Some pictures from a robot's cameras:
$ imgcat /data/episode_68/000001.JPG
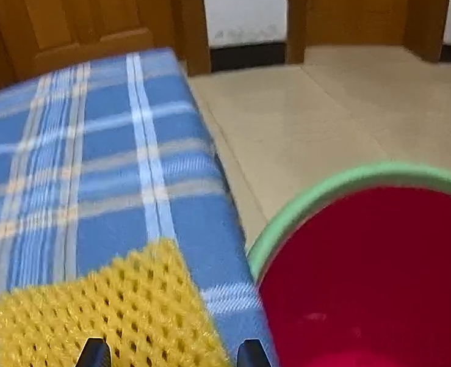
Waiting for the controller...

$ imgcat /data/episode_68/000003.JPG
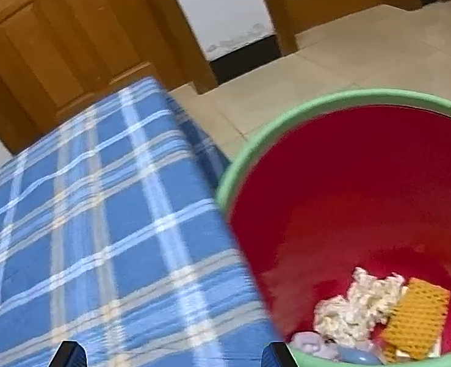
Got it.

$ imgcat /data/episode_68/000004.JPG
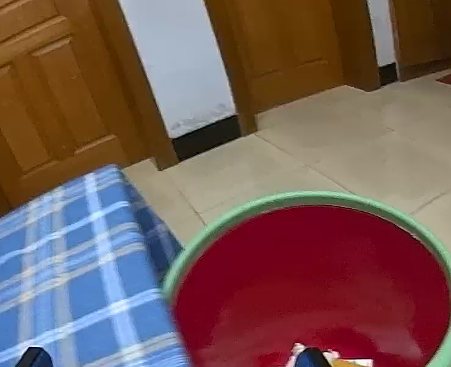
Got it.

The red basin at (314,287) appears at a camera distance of 395 millimeters.
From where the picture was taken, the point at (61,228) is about 388 millimeters away.
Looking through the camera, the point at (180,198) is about 1533 millimeters away.
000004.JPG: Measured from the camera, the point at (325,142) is 1668 millimeters away.
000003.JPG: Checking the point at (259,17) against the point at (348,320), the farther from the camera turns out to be the point at (259,17).
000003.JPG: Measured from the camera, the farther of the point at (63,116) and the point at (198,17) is the point at (63,116).
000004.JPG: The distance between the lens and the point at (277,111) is 2104 millimeters.
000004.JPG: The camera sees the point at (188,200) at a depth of 1503 millimeters.
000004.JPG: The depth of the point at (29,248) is 371 millimeters.
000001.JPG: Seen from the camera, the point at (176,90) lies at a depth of 278 millimeters.
